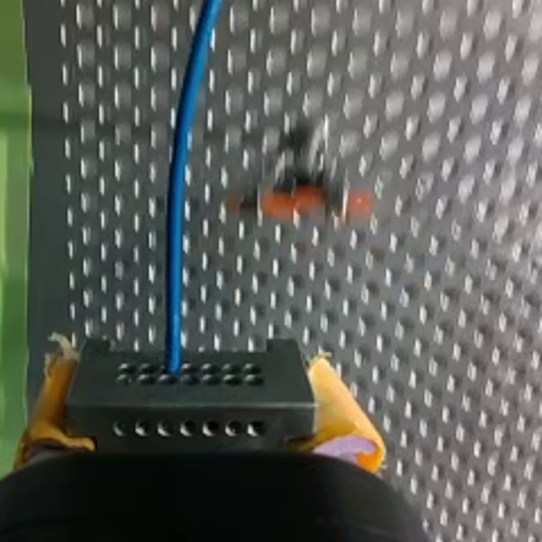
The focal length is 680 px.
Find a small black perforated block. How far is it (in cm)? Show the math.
Location: (233, 405)
Opposite edges: (71, 395), (310, 395)
Size in the image = 310 - 71 = 239 px
Physical size ≈ 4.3 cm
Distance from the camera = focal length × physical size / size in the image = 680 × 4.3 / 239 = 12.2 cm
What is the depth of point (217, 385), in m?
0.124
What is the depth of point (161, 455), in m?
0.088
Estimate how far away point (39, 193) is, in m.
0.390
